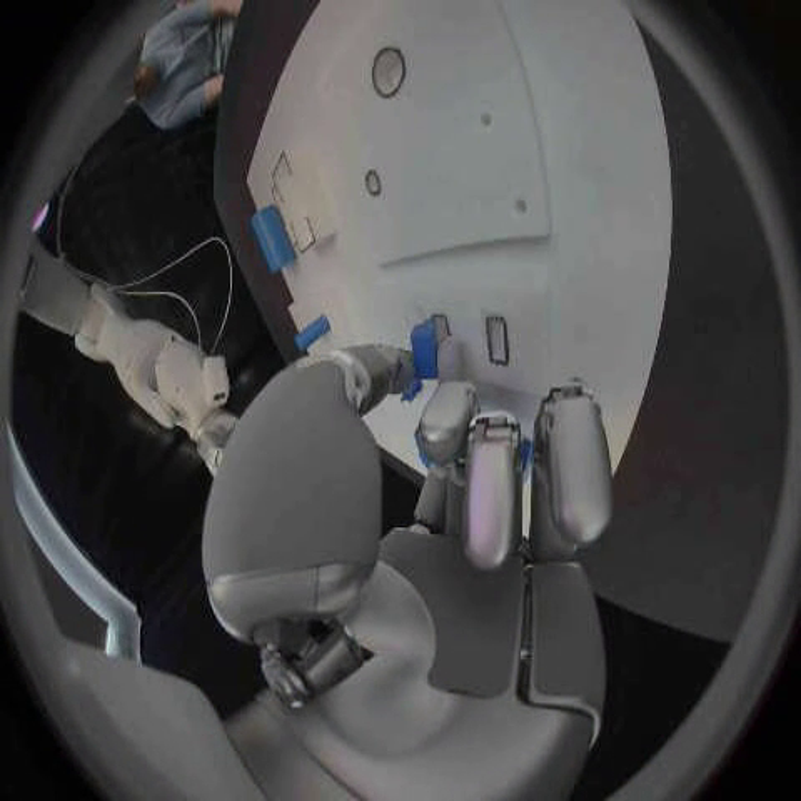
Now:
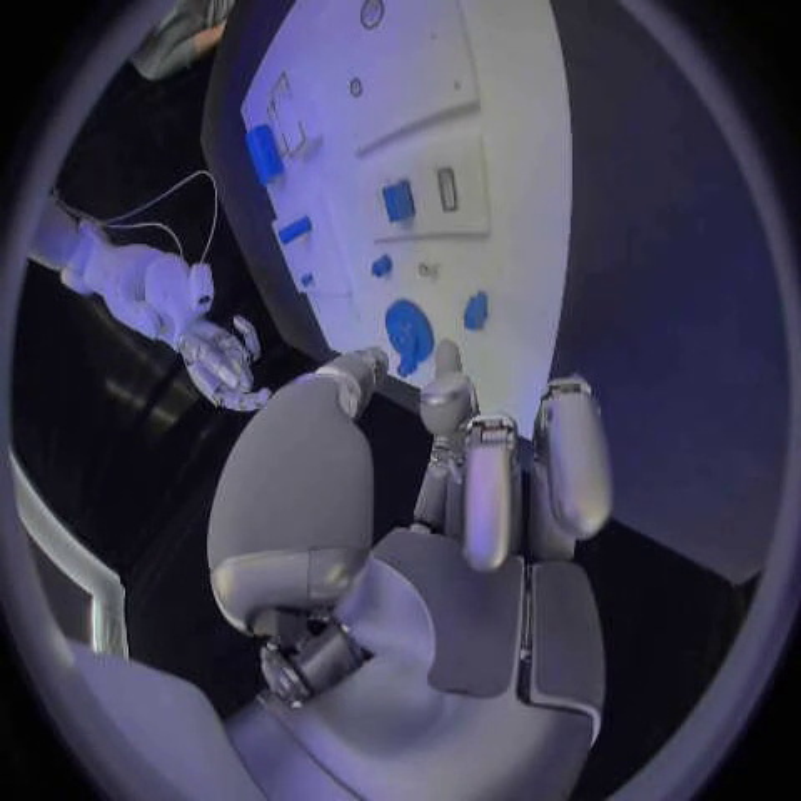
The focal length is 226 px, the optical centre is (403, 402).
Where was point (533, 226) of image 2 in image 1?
[597, 392]
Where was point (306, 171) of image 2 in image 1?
[321, 270]
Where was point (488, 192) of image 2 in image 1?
[548, 348]
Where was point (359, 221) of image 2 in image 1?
[386, 340]
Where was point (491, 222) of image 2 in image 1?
[548, 380]
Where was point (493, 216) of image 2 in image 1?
[551, 374]
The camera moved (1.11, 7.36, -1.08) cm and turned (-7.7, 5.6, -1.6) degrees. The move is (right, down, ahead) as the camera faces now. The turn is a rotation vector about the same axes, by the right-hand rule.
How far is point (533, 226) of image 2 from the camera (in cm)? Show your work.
Same point in image 1: (597, 392)
Lens distortion: too large to triangulate
Depth ≈ 11.1 cm
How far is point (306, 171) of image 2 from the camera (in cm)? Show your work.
Same point in image 1: (321, 270)
Lens distortion: too large to triangulate
Depth ≈ 18.9 cm
